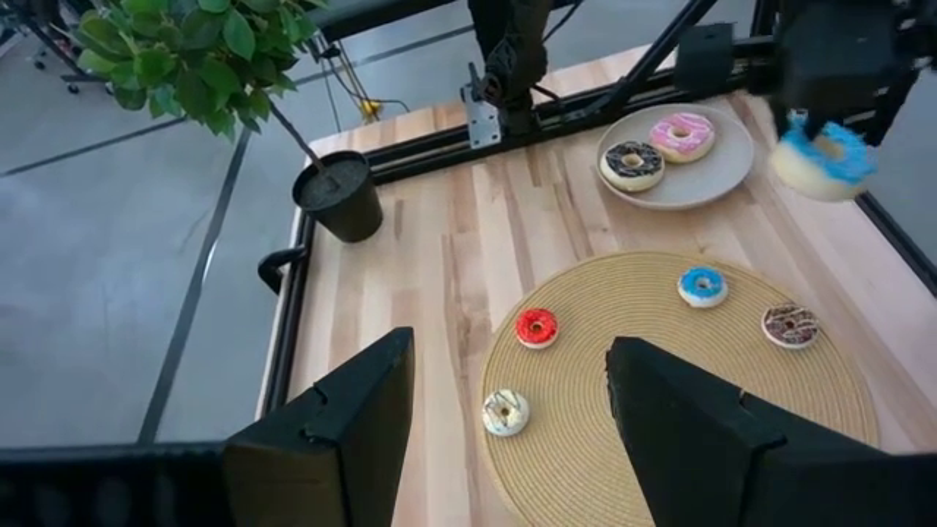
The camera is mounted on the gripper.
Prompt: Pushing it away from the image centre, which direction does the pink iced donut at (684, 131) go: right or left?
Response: right

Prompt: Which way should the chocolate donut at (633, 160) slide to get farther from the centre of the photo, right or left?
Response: right

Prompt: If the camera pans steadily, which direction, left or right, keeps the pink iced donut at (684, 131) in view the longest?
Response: right

